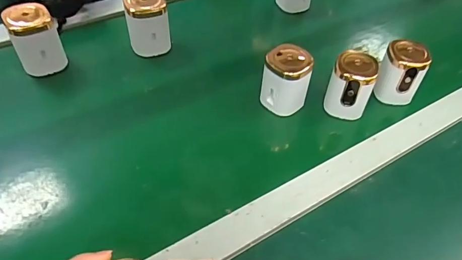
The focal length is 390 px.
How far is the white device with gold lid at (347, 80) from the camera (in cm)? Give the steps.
Endpoints: (362, 51), (341, 119)
True size ≈ 9.3 cm
Size in pixels = sqrt((362 - 341)^2 + (119 - 51)^2) = 71 px
Distance from the camera = focal length * true size / size in pixels = 390 * 9.3 / 71 = 51.1 cm
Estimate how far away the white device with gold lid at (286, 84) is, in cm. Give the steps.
Endpoints: (286, 43), (286, 116)
True size ≈ 9.5 cm
Size in pixels = 116 - 43 = 73 px
Distance from the camera = focal length * true size / size in pixels = 390 * 9.5 / 73 = 50.8 cm
